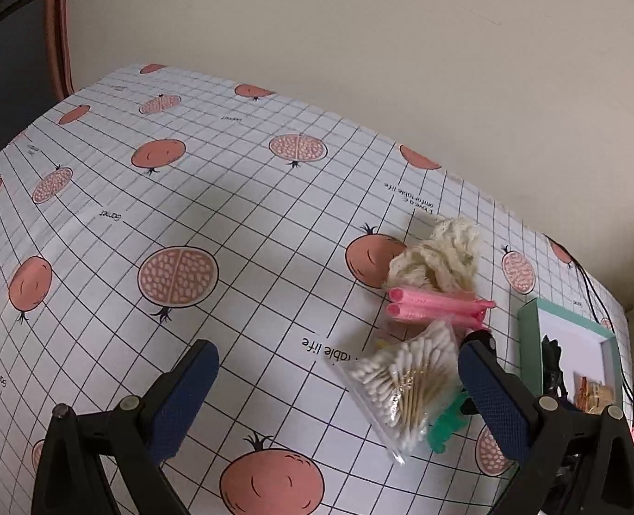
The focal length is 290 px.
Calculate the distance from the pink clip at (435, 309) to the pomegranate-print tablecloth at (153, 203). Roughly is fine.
0.28 meters
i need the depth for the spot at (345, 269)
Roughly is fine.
0.25 meters
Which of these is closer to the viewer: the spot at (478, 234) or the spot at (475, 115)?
the spot at (478, 234)
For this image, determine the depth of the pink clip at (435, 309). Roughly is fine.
0.20 meters
